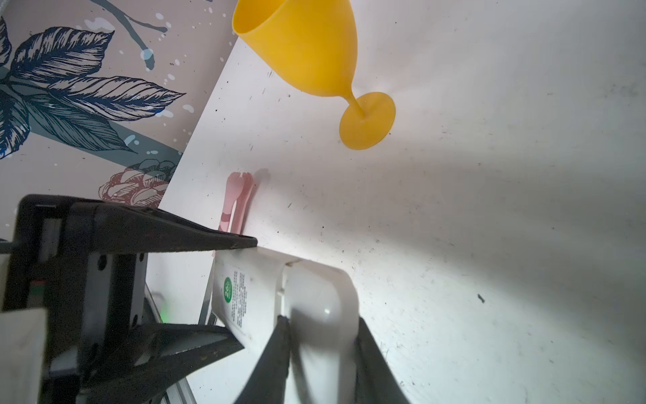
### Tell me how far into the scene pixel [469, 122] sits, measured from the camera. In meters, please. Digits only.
0.216

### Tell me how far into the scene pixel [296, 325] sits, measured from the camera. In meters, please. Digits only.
0.091

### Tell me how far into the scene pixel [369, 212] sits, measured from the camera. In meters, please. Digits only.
0.245

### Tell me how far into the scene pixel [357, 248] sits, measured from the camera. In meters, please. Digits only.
0.240

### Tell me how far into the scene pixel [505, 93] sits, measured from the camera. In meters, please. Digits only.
0.206

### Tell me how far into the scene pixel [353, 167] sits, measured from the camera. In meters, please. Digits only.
0.275

